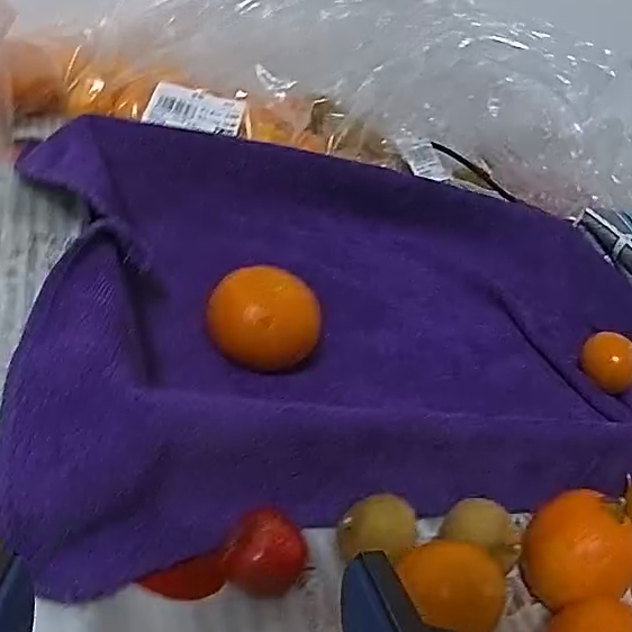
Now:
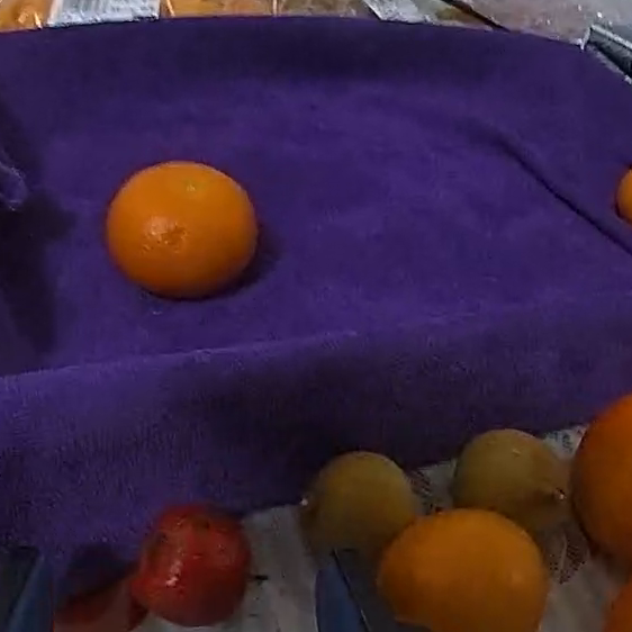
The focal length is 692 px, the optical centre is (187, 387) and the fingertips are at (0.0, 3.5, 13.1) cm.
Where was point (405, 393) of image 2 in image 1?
[414, 463]
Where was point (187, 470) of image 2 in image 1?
[272, 484]
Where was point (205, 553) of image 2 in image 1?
[282, 542]
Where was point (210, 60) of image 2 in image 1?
[277, 184]
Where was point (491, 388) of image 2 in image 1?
[469, 473]
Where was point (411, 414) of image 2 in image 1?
[419, 477]
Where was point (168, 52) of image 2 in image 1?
[248, 172]
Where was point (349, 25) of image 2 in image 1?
[389, 177]
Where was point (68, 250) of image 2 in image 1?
[166, 314]
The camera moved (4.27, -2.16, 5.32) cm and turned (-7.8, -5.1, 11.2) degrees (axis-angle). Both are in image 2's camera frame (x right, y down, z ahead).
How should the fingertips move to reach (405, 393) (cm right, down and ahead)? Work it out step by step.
Same point in image 1: (414, 463)
Lens distortion: too large to triangulate
Depth by eye ≈ 14.2 cm
Right of the camera = (x − centre x) × depth ÷ focal length = (405 − 187) × 14.2 ÷ 692 = 4.5 cm
Down from the camera = (y − centre y) × depth ÷ focal length = (393 − 387) × 14.2 ÷ 692 = 0.1 cm
From the fingertips = (right, down, depth) − fingertips = (4.5, 0.1, 14.2) − (0.0, 3.5, 13.1) = (4.5, -3.4, 1.1) cm
Is that point where the fingertips would close? no
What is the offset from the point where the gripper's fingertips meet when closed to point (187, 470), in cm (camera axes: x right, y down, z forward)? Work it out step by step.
Same point in image 1: (272, 484)
Lens distortion: small
Without the rotation = (272, 484) rotated by (7.8, 5.1, -11.2) degrees = (342, 366)
Parallax in x = 342 − 187 = 155 px
Pixels from centre = 342 − 187 = 155 px
Depth = (focal length × move right − pixels from centre × move ahead) ÷ parallax = (692 × 4.27 − 155 × 5.32) ÷ 155 = (2954.84 − 824.6) ÷ 155 = 2130.24 ÷ 155 = 13.7 cm
Right of the camera = (x − centre x) × depth ÷ focal length = (187 − 187) × 13.7 ÷ 692 = 0.0 cm
Down from the camera = (y − centre y) × depth ÷ focal length = (470 − 387) × 13.7 ÷ 692 = 1.6 cm
From the fingertips = (right, down, depth) − fingertips = (0.0, 1.6, 13.7) − (0.0, 3.5, 13.1) = (0.0, -1.9, 0.6) cm
Is that point where the fingertips would close? maybe
